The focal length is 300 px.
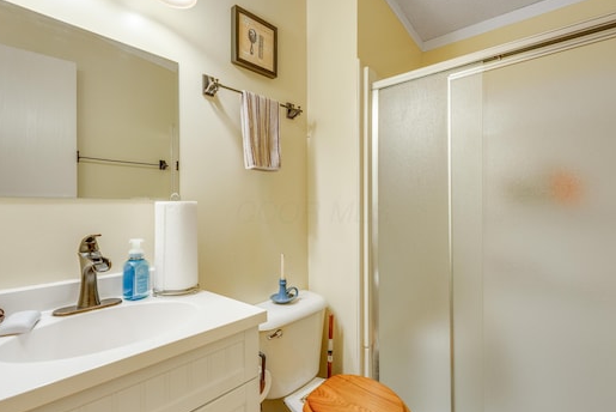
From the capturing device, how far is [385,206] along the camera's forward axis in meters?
1.49

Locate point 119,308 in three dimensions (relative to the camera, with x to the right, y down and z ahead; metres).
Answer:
(-0.54, 0.29, 0.87)

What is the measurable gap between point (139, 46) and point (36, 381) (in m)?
0.99

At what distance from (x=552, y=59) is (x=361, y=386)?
1.40 metres

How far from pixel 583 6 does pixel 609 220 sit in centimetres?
147

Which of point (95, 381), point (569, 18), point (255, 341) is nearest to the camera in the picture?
point (95, 381)

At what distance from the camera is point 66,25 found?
0.89m

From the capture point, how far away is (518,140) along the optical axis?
1154 mm

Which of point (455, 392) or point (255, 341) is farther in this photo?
point (455, 392)

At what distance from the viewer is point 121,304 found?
35.0 inches

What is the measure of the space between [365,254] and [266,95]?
896 mm

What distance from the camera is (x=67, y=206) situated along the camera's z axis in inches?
34.8

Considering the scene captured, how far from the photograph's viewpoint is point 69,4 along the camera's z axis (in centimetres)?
90

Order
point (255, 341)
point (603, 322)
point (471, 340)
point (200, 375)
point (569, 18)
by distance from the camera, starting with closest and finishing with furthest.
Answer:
point (200, 375), point (255, 341), point (603, 322), point (471, 340), point (569, 18)

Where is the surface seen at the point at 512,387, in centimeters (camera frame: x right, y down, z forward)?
(81, 71, 117)

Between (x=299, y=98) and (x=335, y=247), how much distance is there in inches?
31.5

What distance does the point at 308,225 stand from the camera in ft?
5.42

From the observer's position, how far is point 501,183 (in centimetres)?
119

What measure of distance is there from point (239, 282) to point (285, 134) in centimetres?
74

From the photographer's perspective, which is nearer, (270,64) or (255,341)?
(255,341)

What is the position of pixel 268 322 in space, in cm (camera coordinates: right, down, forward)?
(-15, 44, 114)

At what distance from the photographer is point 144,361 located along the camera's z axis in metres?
0.58
